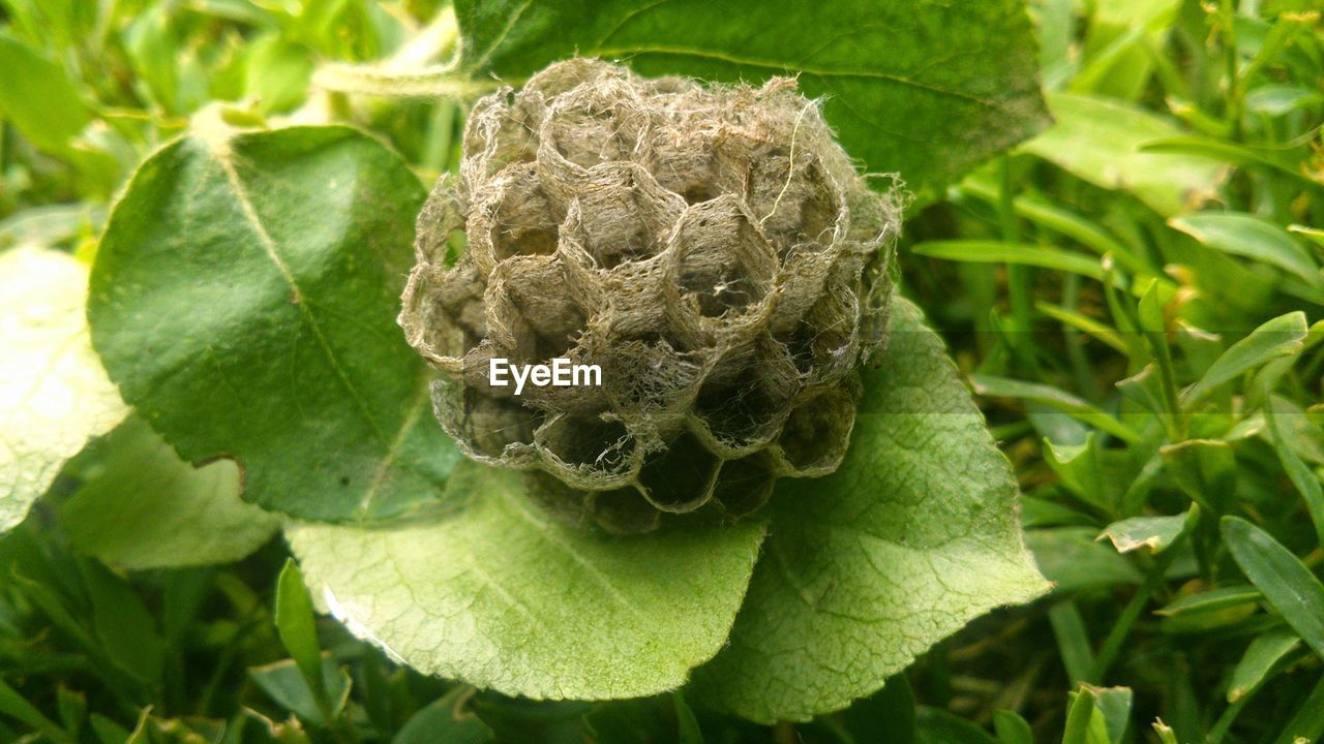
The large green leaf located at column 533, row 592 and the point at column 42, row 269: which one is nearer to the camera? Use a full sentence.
Weighing the large green leaf located at column 533, row 592 against the point at column 42, row 269 for camera distance, the nearer is the large green leaf located at column 533, row 592.
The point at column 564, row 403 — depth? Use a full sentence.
Measured from the camera, the point at column 564, row 403 is 0.087 metres away.
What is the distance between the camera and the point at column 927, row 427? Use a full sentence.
The point at column 927, row 427 is at a depth of 0.093 metres.
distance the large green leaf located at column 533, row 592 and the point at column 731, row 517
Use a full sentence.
The point at column 731, row 517 lies at a distance from the large green leaf located at column 533, row 592 of about 0.014 metres.
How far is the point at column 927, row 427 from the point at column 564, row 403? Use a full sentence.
The point at column 927, row 427 and the point at column 564, row 403 are 0.025 metres apart.
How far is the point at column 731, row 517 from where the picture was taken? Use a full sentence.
The depth of the point at column 731, row 517 is 0.090 metres.
